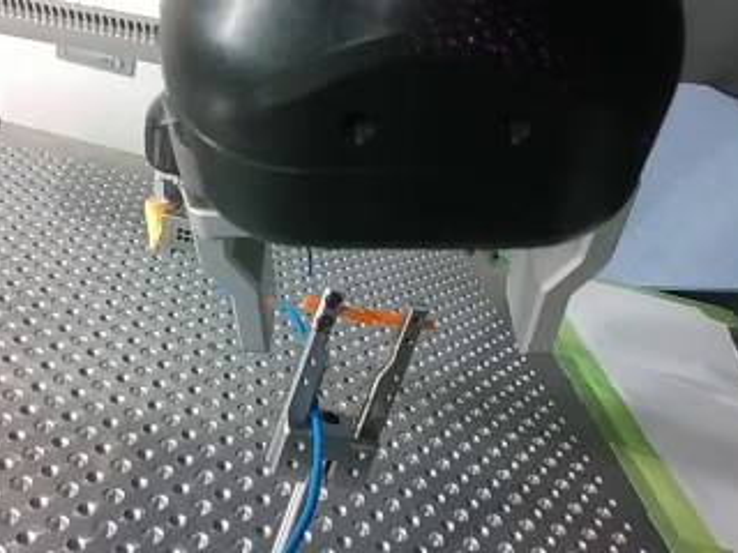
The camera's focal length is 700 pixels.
Prompt: Please compare pixel (612,289) and pixel (134,349) and say which is nearer to the camera.
Response: pixel (134,349)

Prompt: What's the distance from my viewpoint to the clip at (344,385), in cm? Digits only.
Response: 45.9

Prompt: Quick one: pixel (734,134) or pixel (397,505), which is farther out from the camera?
Response: pixel (734,134)

